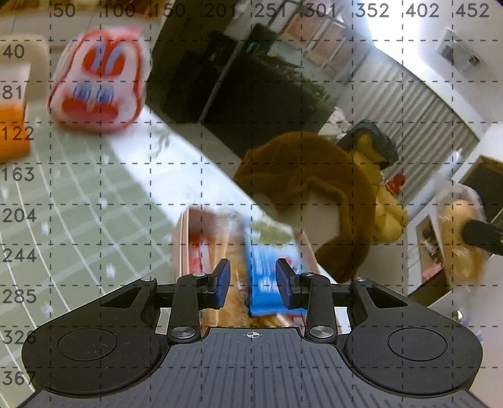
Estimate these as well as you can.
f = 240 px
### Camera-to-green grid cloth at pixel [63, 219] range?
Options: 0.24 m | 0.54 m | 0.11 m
0.24 m

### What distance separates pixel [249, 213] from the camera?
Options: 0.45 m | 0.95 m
0.45 m

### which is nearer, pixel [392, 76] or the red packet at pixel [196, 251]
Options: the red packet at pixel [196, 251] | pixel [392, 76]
the red packet at pixel [196, 251]

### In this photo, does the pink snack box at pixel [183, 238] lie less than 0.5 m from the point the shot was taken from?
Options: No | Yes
Yes

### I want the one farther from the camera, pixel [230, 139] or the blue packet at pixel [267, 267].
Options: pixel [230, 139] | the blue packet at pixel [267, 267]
pixel [230, 139]

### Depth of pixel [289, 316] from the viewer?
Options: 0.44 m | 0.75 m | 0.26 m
0.26 m

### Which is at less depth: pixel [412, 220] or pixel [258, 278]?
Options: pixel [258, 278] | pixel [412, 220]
pixel [258, 278]

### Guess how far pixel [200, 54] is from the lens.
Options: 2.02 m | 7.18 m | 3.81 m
2.02 m

